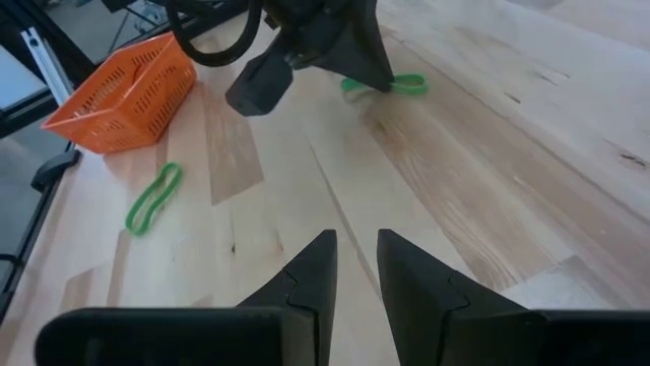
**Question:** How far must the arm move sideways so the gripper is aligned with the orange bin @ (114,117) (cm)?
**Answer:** My estimate is 21.3 centimeters to the left.

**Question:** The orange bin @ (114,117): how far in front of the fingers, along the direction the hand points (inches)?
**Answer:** That'd be 8.6 inches.

